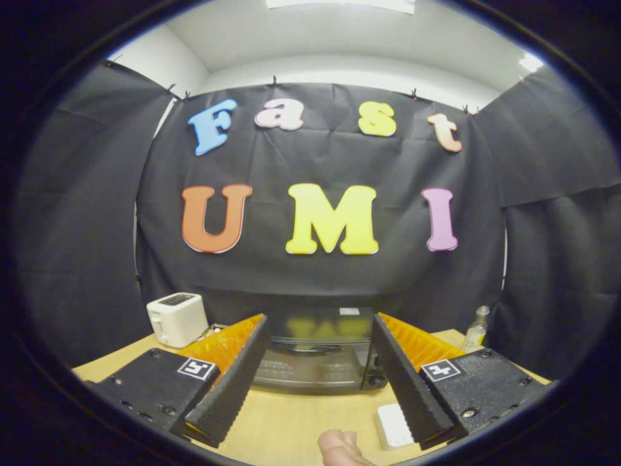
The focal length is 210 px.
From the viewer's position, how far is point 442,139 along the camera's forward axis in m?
0.792

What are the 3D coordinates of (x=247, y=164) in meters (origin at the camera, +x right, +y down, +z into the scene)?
(-0.274, -0.337, 0.820)

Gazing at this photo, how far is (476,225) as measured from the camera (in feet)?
2.401

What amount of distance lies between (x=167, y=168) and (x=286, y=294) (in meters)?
0.889

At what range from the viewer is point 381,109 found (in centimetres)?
84.7

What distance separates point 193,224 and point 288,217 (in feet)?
1.348

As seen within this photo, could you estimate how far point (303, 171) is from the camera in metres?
0.823

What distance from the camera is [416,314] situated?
718mm

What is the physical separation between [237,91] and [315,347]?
53.98 inches

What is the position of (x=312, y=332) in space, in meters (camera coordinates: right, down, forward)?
(0.000, 0.228, 0.371)

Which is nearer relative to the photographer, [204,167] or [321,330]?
[321,330]

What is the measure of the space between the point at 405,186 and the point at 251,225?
2.151 feet

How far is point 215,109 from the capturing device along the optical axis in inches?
33.55

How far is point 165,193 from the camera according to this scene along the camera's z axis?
787 millimetres

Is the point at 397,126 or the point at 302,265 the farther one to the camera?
the point at 397,126

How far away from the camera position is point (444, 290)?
0.719m

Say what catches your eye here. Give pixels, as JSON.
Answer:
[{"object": "wooden table", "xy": [294, 421]}]
